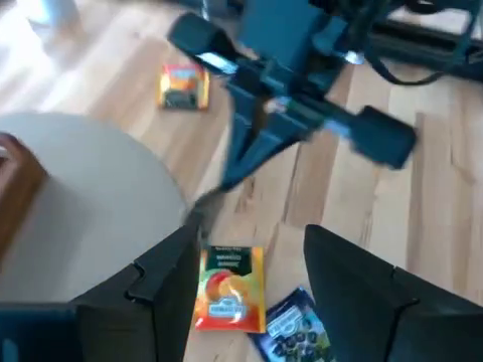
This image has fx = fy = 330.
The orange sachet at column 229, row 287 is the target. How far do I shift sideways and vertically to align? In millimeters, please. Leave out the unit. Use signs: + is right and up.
-11, -134
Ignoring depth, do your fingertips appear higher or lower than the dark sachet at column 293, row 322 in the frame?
higher
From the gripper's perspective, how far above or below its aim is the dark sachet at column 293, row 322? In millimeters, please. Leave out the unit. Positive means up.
-155
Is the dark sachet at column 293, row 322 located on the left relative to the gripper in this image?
nope
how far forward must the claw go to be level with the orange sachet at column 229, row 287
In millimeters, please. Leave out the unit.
149
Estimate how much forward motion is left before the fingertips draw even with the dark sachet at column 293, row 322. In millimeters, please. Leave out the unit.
128
